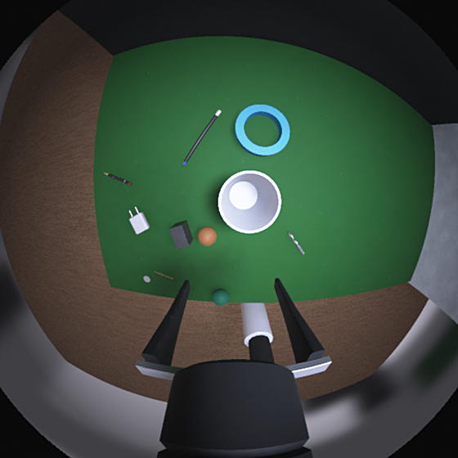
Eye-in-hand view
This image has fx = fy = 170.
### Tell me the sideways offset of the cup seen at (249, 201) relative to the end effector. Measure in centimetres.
3.8cm right

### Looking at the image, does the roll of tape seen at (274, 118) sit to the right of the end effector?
Yes

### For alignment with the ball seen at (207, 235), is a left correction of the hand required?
Yes

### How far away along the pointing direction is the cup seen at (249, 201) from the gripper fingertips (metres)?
About 0.196m

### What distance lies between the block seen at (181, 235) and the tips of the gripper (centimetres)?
About 18.1cm

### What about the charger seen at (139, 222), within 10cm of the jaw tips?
No

